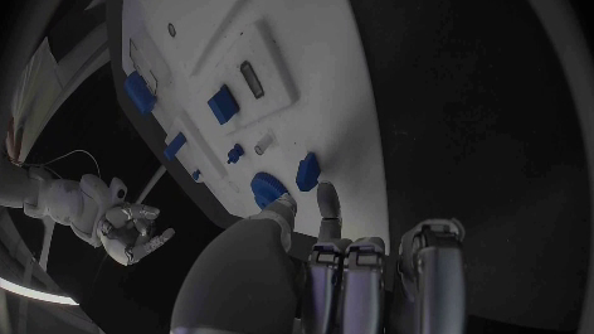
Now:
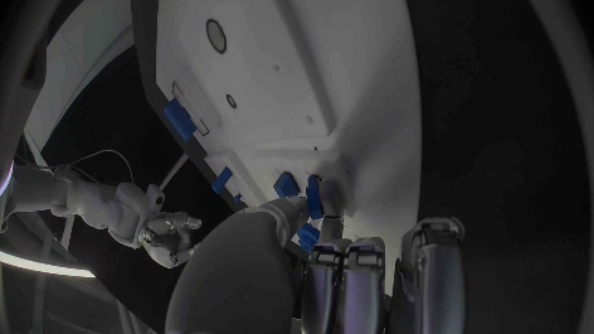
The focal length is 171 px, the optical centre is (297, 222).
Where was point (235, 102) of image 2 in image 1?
[175, 29]
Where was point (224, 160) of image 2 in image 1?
[177, 124]
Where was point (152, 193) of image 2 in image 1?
[115, 185]
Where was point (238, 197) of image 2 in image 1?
[196, 174]
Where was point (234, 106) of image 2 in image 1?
[174, 33]
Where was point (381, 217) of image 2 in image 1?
[326, 87]
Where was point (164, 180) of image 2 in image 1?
[140, 196]
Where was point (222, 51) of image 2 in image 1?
out of view
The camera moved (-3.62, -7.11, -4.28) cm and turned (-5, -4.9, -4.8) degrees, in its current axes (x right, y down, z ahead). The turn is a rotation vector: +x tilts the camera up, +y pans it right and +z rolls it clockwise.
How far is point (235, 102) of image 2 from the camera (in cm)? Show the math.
Same point in image 1: (175, 29)
Lens distortion: too large to triangulate
Estimated depth: about 12.8 cm
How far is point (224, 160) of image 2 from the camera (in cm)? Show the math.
Same point in image 1: (177, 124)
Lens distortion: too large to triangulate
Estimated depth: about 24.6 cm
